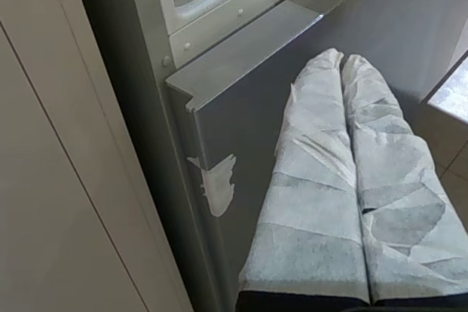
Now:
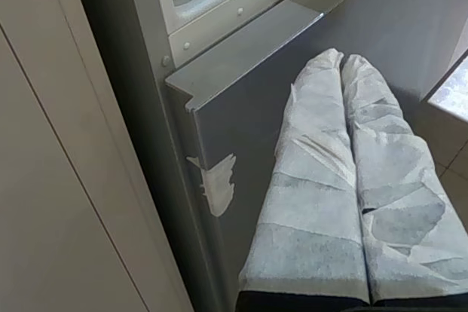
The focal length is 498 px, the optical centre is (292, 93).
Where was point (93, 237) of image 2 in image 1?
[94, 238]
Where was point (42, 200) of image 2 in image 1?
[43, 201]
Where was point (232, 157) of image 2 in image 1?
[232, 157]
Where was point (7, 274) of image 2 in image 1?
[8, 274]
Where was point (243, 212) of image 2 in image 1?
[244, 213]
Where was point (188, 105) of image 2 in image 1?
[189, 106]
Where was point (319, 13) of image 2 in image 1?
[319, 14]
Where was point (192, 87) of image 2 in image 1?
[193, 88]
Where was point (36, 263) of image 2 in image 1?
[36, 263]
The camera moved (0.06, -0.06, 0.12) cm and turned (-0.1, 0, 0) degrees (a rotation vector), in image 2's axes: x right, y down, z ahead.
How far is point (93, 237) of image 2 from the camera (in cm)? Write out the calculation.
Same point in image 1: (94, 238)
Lens distortion: small
With the camera's turn undone = (94, 238) rotated by (0.1, 0, 0) degrees = (94, 237)
Shift in x = 94 − 93 = 1 px, too small to triangulate
Depth ≈ 57.2 cm
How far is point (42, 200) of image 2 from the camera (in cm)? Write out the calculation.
Same point in image 1: (43, 201)
Lens distortion: small
With the camera's turn undone = (43, 201) rotated by (0.1, 0, 0) degrees = (43, 200)
Shift in x = 43 − 42 = 1 px, too small to triangulate
Depth ≈ 48.7 cm
